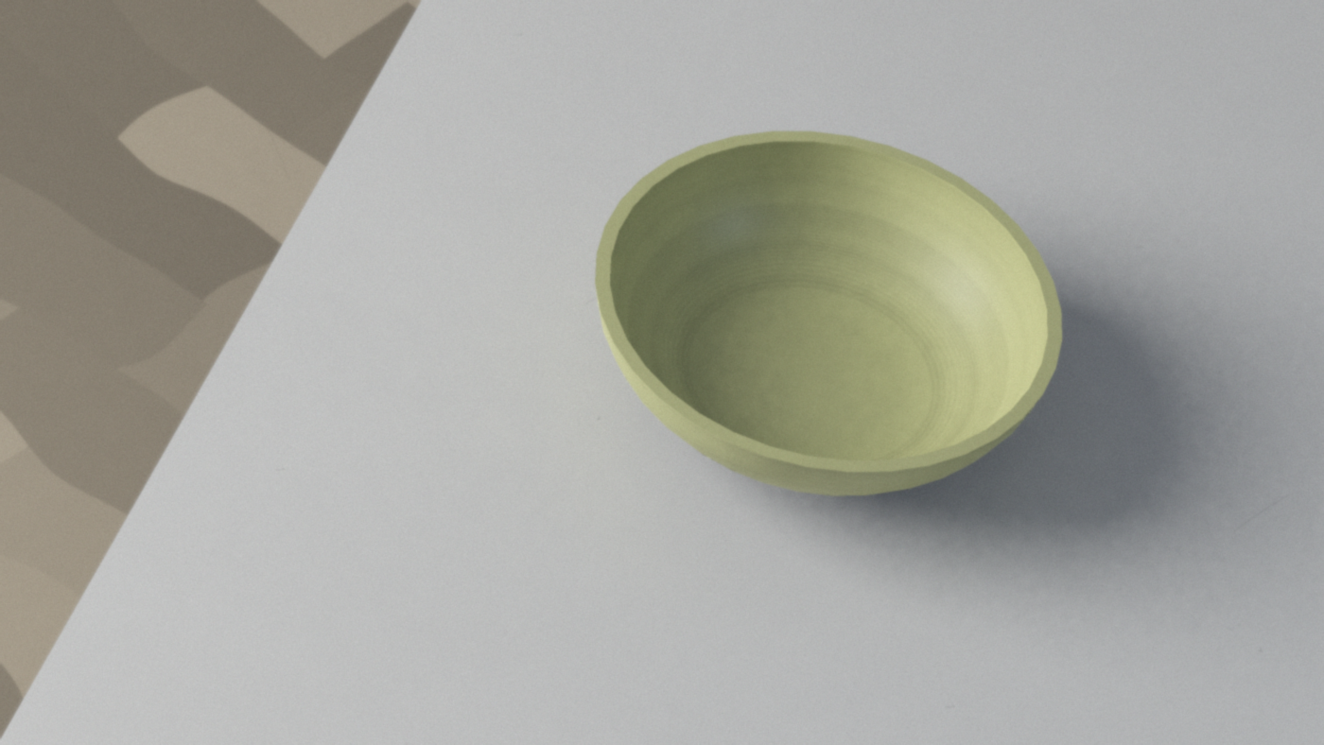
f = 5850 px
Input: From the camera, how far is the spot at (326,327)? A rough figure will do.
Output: 118 cm
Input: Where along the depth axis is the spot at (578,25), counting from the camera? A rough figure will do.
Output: 126 cm
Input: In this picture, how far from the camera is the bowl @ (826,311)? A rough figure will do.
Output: 120 cm
